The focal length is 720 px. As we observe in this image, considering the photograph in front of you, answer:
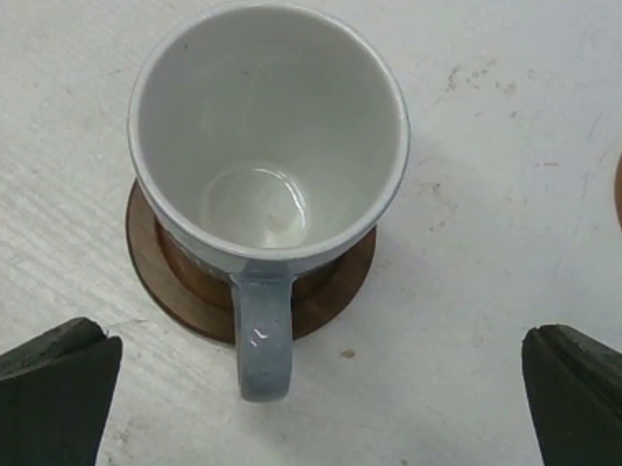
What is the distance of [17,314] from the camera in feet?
0.803

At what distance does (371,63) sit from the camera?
184 millimetres

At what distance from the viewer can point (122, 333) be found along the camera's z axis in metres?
0.247

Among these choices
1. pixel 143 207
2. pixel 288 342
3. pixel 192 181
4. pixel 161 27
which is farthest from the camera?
pixel 161 27

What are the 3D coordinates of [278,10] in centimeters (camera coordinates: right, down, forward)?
(-0.8, -5.7, 18.6)

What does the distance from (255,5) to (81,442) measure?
114mm

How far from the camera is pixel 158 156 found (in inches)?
7.40

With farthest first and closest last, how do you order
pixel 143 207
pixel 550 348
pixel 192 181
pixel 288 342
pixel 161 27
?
1. pixel 161 27
2. pixel 143 207
3. pixel 192 181
4. pixel 288 342
5. pixel 550 348

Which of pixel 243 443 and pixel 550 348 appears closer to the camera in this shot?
pixel 550 348

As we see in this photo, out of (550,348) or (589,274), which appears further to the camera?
(589,274)

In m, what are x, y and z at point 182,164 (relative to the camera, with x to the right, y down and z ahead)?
(-0.039, -0.021, 0.220)

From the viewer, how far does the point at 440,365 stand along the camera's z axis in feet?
0.849

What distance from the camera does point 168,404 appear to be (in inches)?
9.55

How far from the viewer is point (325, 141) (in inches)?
9.00

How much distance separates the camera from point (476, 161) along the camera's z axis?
0.934 ft

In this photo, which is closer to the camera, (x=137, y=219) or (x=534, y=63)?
(x=137, y=219)

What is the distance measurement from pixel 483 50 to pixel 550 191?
0.218ft

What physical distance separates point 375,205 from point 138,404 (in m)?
0.120

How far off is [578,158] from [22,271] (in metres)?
0.219

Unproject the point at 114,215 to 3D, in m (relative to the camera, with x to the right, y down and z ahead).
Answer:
(-0.071, -0.006, 0.259)

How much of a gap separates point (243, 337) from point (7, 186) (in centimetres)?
12.5

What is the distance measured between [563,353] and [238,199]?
0.155 metres

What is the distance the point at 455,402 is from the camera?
0.256m
